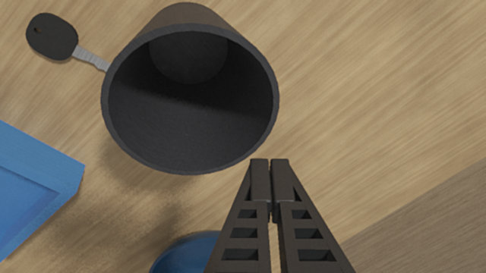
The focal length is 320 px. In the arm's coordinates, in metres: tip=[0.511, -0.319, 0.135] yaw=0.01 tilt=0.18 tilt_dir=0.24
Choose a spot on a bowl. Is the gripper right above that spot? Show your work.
Bowl: pixel (187, 254)
Spot straight below the gripper: (234, 68)
Offset right in the picture ≈ -0.049 m
Offset up in the picture ≈ -0.215 m
Picture right, in the arm's axes = (cos(yaw), sin(yaw)) = (cos(0.01), sin(0.01)) = (1.000, 0.010)
Picture up, in the arm's axes = (-sin(yaw), cos(yaw)) = (-0.010, 1.000)
Move = offset right × picture right + offset up × picture up = -0.049 × (1.000, 0.010) + (-0.215) × (-0.010, 1.000) = (-0.047, -0.215) m
Target = tip + move = (0.511, -0.319) + (-0.047, -0.215) = (0.464, -0.534) m
Length of the move = √((-0.047)² + (-0.215)²) = 0.220 m
Lined up (within 0.02 m)? 0.220 ≥ 0.02, so no
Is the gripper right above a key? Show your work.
Key: pixel (58, 40)
Spot straight below the gripper: (234, 68)
Offset right in the picture ≈ -0.102 m
Offset up in the picture ≈ 0.016 m
Picture right, in the arm's axes = (cos(yaw), sin(yaw)) = (cos(0.01), sin(0.01)) = (1.000, 0.010)
Picture up, in the arm's axes = (-sin(yaw), cos(yaw)) = (-0.010, 1.000)
Move = offset right × picture right + offset up × picture up = -0.102 × (1.000, 0.010) + 0.016 × (-0.010, 1.000) = (-0.102, 0.015) m
Target = tip + move = (0.511, -0.319) + (-0.102, 0.015) = (0.409, -0.304) m
Length of the move = √((-0.102)² + 0.015²) = 0.103 m
Lined up (within 0.02 m)? 0.103 ≥ 0.02, so no
